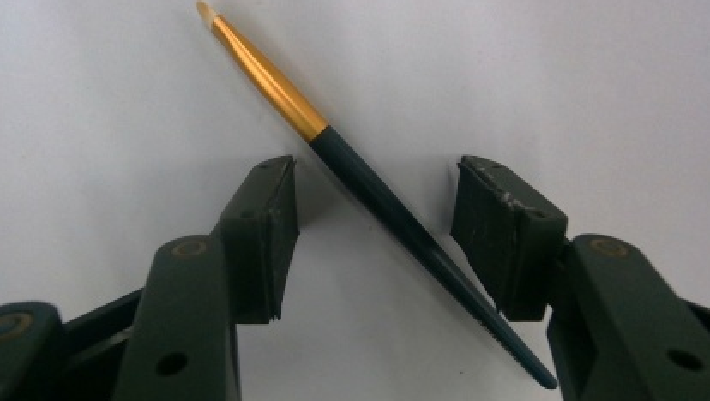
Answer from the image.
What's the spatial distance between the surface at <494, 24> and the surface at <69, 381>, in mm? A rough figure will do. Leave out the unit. 113
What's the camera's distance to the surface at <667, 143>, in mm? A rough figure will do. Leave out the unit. 103
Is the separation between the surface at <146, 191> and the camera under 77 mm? No
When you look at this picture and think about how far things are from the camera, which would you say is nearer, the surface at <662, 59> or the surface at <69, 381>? surface at <69, 381>
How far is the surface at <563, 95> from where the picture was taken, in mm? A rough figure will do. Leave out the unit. 99
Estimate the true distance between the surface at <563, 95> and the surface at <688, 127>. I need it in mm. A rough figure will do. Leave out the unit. 37
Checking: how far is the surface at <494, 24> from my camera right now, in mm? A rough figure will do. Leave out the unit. 94
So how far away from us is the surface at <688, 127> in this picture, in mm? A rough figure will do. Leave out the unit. 102
